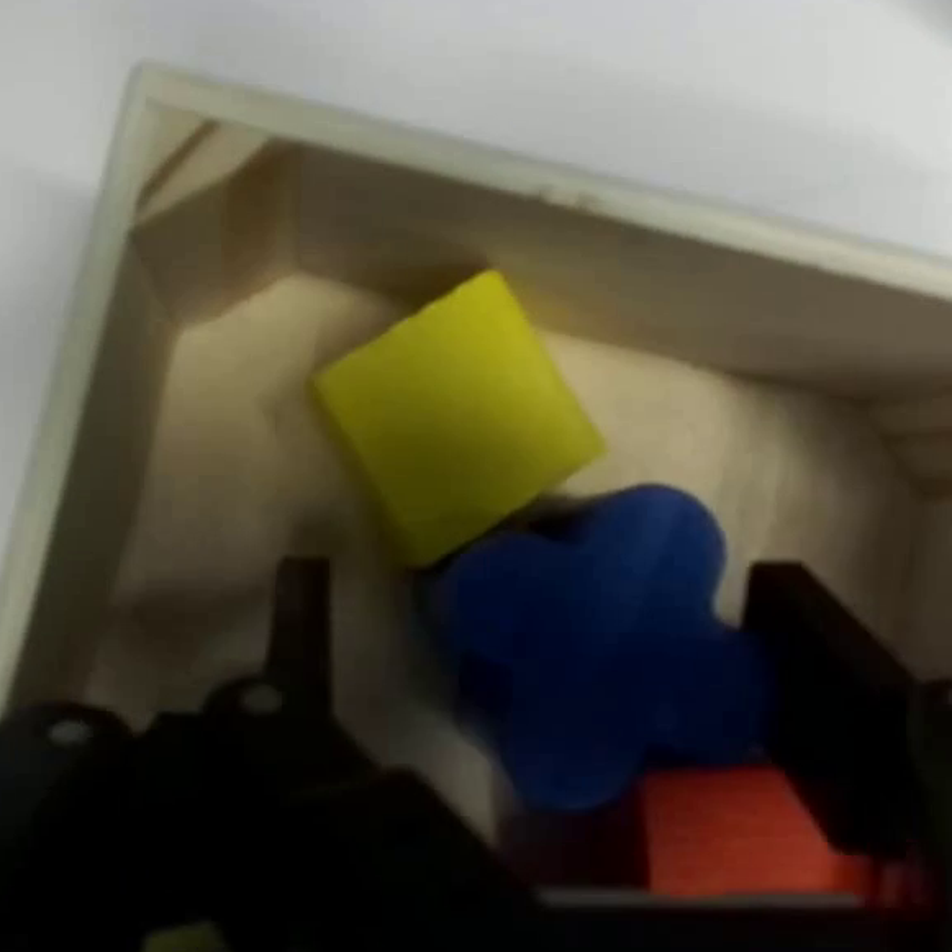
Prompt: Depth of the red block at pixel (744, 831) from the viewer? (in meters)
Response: 0.153 m

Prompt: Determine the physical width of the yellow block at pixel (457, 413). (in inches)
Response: 1.2 in

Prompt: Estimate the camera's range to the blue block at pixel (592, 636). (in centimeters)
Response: 15.3 cm

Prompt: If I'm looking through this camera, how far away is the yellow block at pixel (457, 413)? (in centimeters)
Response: 16.0 cm

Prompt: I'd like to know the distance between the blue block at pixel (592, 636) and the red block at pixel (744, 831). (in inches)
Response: 1.2 in

